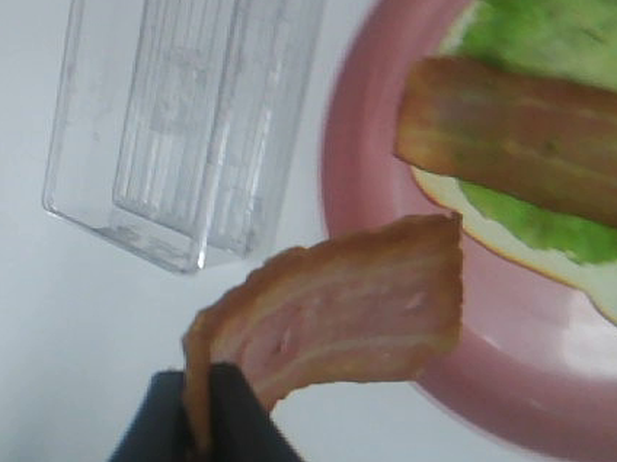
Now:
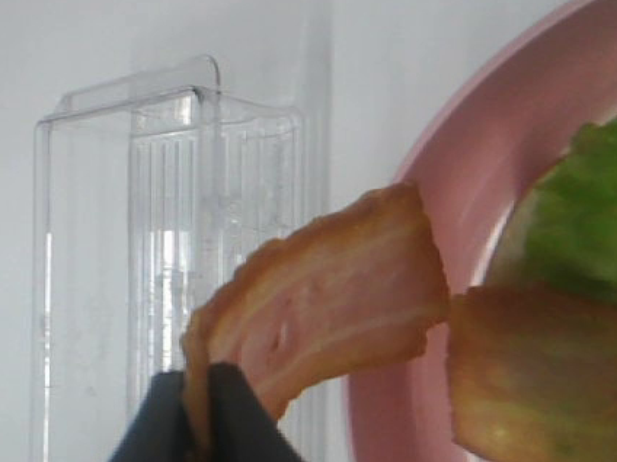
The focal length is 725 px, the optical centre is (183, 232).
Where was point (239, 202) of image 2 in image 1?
out of view
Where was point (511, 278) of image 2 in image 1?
[449, 54]
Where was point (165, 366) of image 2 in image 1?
[159, 124]
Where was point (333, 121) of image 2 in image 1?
out of view
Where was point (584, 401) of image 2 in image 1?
[474, 126]
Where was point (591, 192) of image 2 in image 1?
[510, 4]
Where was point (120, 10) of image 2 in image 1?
out of view
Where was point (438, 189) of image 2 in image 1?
out of view
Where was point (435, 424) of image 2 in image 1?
[371, 157]
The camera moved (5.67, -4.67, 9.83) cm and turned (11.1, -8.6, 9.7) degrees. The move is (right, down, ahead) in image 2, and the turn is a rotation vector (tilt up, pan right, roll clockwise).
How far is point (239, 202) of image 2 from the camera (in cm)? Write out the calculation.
Same point in image 1: out of view, so can't triangulate
Depth by eye: about 30.2 cm
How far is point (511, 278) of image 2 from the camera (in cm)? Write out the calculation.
Same point in image 1: (449, 54)
Lens distortion: small
Without the rotation = (449, 54) rotated by (-11.1, 8.6, -9.7) degrees = (544, 138)
Shift in y = 138 - 278 = -140 px
Pixels from centre = 138 - 232 = -94 px
Depth = (focal length * move down - pixels from centre * move ahead) / shift = (725 * (-4.67) - (-94) * 9.83) / (-140) = (-3385.75 - (-924.02)) / (-140) = -2461.73 / (-140) = 17.6 cm
